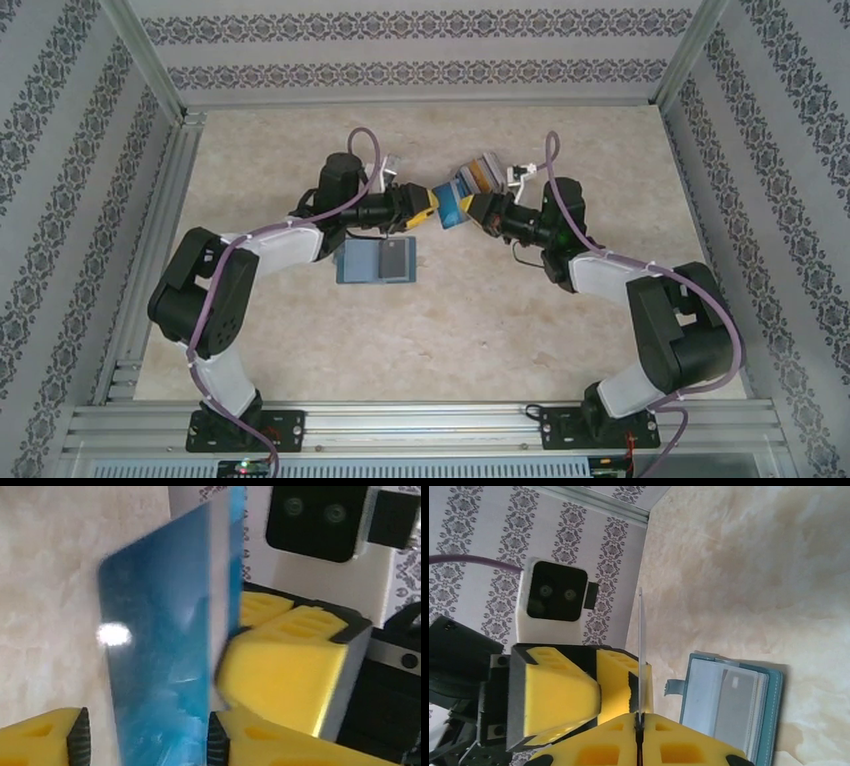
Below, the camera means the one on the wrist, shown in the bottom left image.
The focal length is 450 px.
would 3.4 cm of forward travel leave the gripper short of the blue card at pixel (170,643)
Nope
